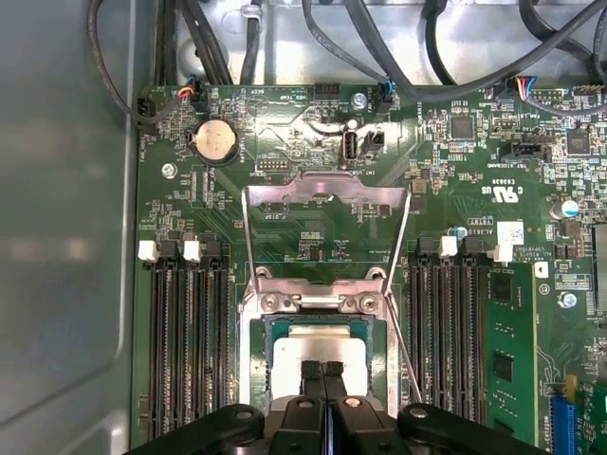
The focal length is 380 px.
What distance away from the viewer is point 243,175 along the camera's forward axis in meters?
0.186

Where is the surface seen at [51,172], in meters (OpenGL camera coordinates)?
(-0.085, 0.020, -0.127)

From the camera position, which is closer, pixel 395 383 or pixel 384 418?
pixel 384 418

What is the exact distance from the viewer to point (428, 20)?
19.8cm

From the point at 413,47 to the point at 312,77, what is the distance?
57mm

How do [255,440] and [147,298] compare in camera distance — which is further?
[147,298]

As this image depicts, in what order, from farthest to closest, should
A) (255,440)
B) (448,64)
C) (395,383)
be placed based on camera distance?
(448,64) > (395,383) > (255,440)

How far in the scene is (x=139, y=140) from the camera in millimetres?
188

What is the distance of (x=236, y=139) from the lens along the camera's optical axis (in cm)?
18.4

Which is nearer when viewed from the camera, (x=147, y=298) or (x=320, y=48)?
(x=147, y=298)

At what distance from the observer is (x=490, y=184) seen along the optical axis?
18.5 centimetres

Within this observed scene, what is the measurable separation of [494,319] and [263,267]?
0.109 metres

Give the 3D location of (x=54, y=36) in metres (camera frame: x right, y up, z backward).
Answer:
(-0.085, 0.067, -0.128)

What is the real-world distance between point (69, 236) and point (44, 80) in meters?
0.054

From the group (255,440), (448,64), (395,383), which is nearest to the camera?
(255,440)

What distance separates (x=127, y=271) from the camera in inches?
7.03

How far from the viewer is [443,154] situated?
18.7 centimetres

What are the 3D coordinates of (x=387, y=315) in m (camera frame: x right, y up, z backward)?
(0.041, -0.040, -0.180)

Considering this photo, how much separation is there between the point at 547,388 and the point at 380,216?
11.5cm

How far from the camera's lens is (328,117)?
7.41 inches

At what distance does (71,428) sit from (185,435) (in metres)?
0.078

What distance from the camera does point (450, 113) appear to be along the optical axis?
0.188m

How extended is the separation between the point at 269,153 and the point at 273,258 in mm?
52
